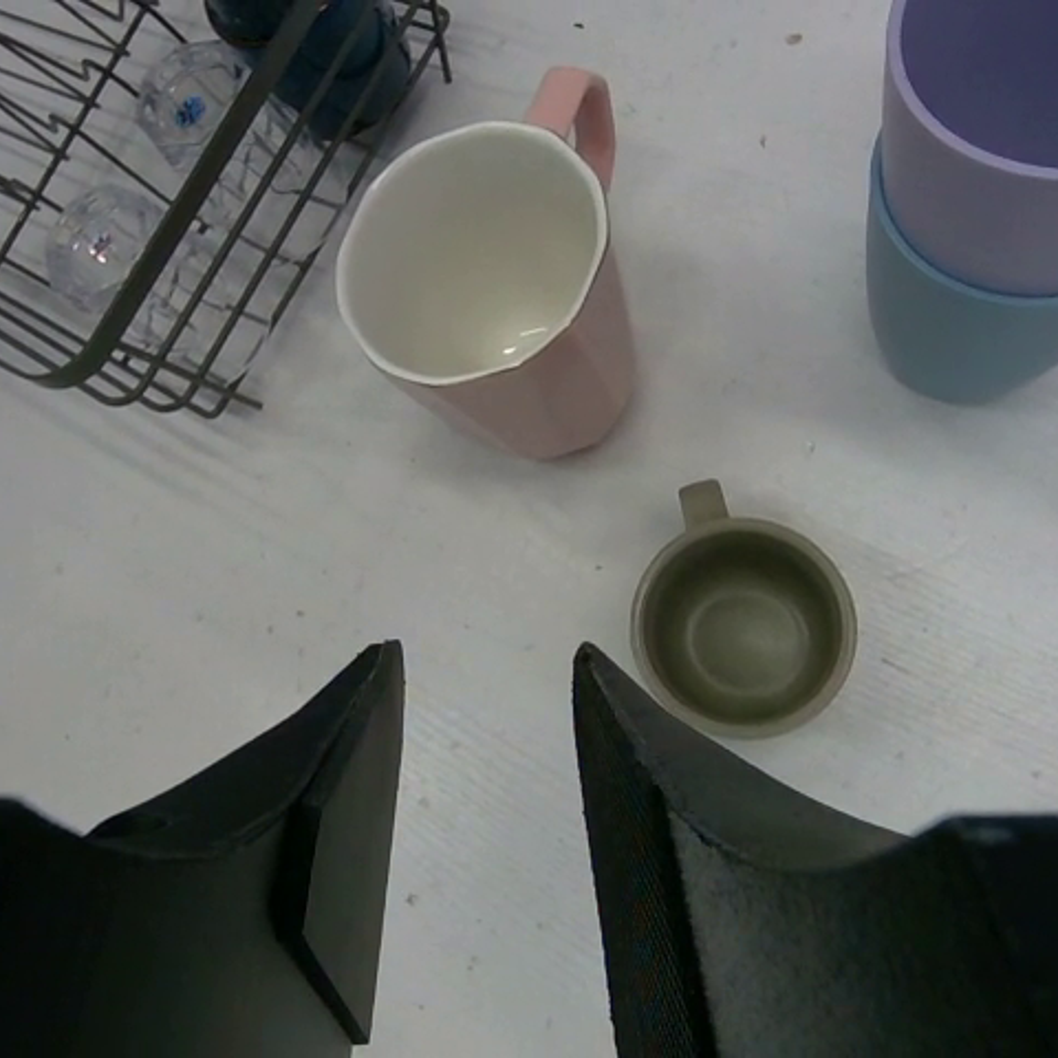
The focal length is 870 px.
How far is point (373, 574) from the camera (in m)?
0.35
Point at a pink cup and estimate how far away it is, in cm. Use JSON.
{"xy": [481, 298], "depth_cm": 30.6}
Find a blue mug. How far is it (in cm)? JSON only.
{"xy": [373, 76], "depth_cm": 34.6}
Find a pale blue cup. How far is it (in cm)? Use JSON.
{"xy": [962, 342], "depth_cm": 24.0}
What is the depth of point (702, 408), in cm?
32.6
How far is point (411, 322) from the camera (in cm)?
27.9
